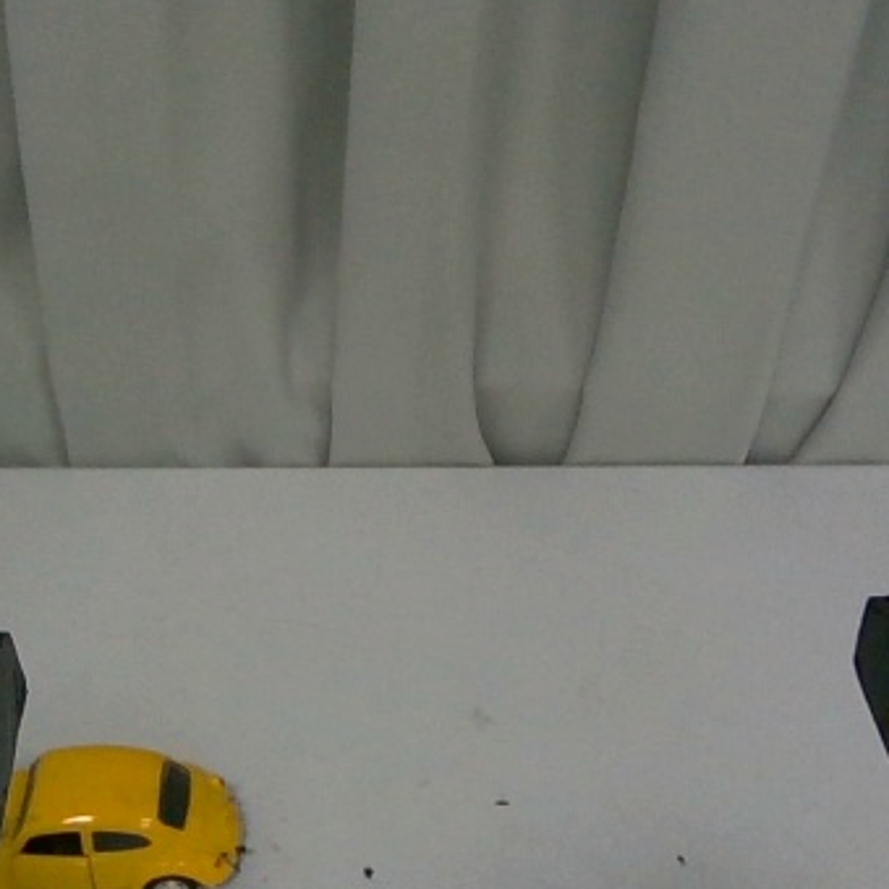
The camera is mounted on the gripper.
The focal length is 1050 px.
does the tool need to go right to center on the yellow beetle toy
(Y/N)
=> N
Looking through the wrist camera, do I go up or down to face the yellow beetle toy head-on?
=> down
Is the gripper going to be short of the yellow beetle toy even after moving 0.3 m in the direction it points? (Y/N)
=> N
